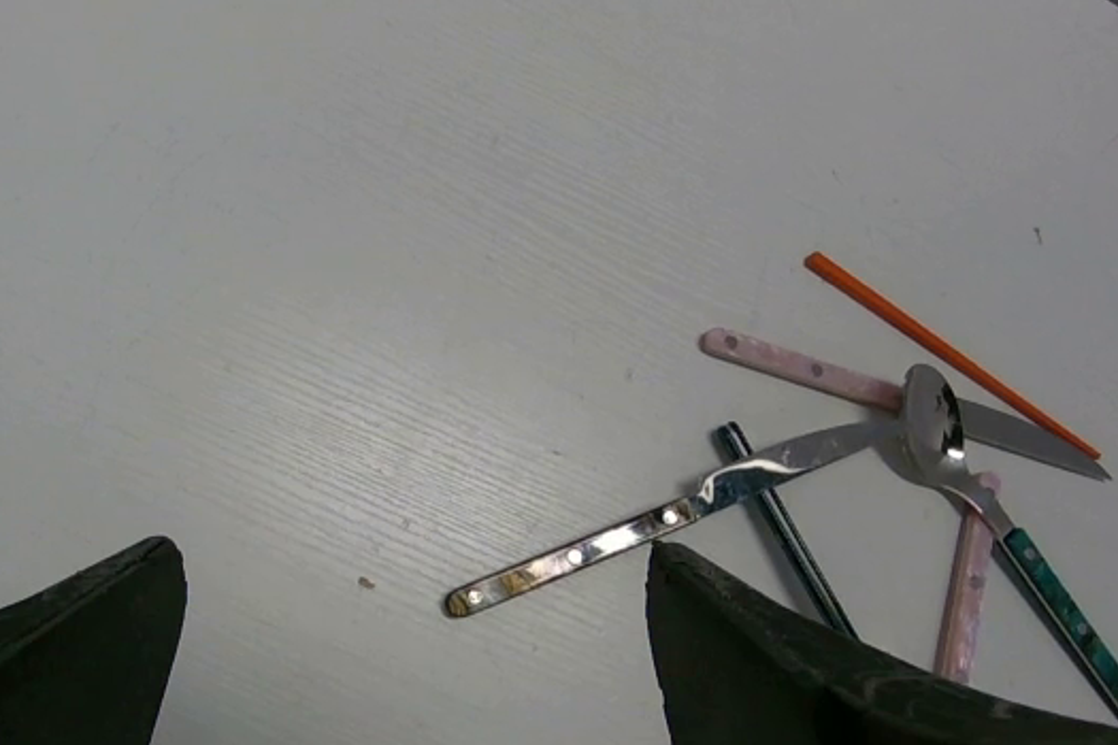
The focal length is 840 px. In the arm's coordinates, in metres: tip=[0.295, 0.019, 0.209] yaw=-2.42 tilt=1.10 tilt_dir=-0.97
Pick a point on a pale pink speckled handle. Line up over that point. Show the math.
Pale pink speckled handle: pixel (957, 646)
Spot straight below the gripper: (314, 601)
Error right in the image ≈ 0.299 m
Error up in the image ≈ -0.016 m
Image right, in the arm's axes = (cos(yaw), sin(yaw)) = (cos(-2.42), sin(-2.42)) = (-0.751, -0.661)
Image up, in the arm's axes = (-sin(yaw), cos(yaw)) = (0.661, -0.751)
Move = error right × image right + error up × image up = 0.299 × (-0.751, -0.661) + (-0.016) × (0.661, -0.751) = (-0.235, -0.186) m
Goal = tip + move = (0.295, 0.019) + (-0.235, -0.186) = (0.060, -0.167) m
Distance to move = √((-0.235)² + (-0.186)²) = 0.300 m
Lined up before the move (within 0.02 m)? 0.300 ≥ 0.02, so no
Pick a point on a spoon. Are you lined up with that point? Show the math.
Spoon: pixel (933, 428)
Spot straight below the gripper: (314, 601)
Error right in the image ≈ 0.280 m
Error up in the image ≈ 0.082 m
Image right, in the arm's axes = (cos(yaw), sin(yaw)) = (cos(-2.42), sin(-2.42)) = (-0.751, -0.661)
Image up, in the arm's axes = (-sin(yaw), cos(yaw)) = (0.661, -0.751)
Move = error right × image right + error up × image up = 0.280 × (-0.751, -0.661) + 0.082 × (0.661, -0.751) = (-0.156, -0.247) m
Goal = tip + move = (0.295, 0.019) + (-0.156, -0.247) = (0.139, -0.228) m
Distance to move = √((-0.156)² + (-0.247)²) = 0.292 m
Lined up (within 0.02 m)? 0.292 ≥ 0.02, so no
